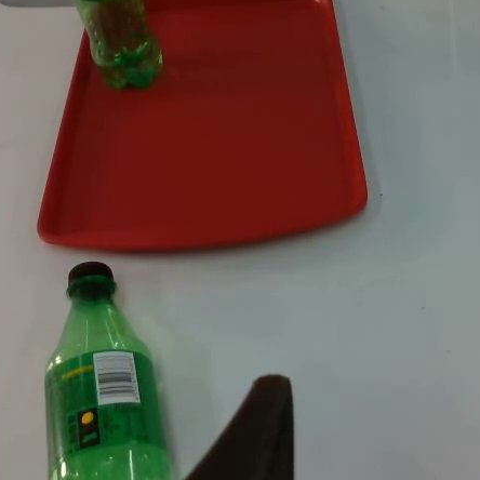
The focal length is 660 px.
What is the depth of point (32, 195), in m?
0.552
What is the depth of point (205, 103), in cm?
61.9
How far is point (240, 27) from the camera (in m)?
0.697
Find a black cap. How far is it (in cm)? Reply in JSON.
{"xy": [82, 269], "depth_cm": 44.5}
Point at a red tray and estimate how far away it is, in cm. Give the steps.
Pixel: (237, 150)
Opposite edges: (59, 128), (347, 87)
Span in pixels = sqrt((347 - 59)^2 + (128 - 87)^2) = 291 px
Physical span: about 26.0 cm
Distance from the camera = focal length * physical span / span in pixels = 660 * 26.0 / 291 = 59.0 cm
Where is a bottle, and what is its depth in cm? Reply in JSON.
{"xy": [104, 431], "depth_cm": 35.9}
